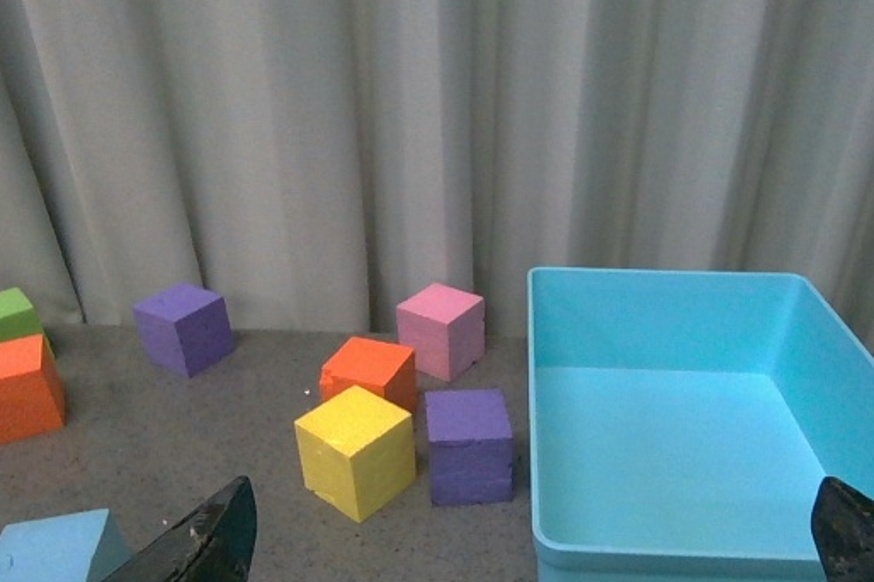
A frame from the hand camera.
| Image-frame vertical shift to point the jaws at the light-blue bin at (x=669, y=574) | Down |
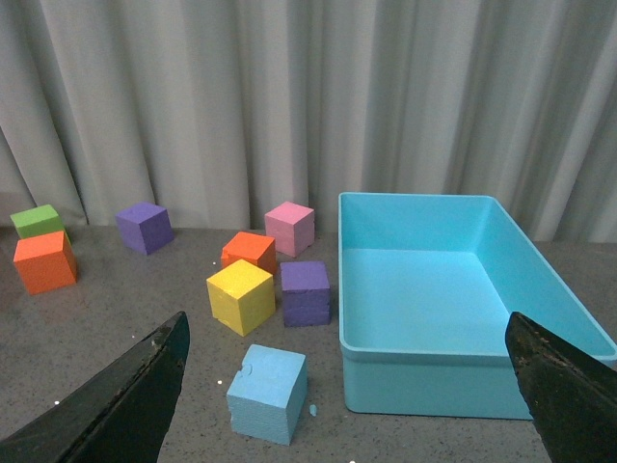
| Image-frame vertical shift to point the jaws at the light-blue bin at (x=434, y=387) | Down |
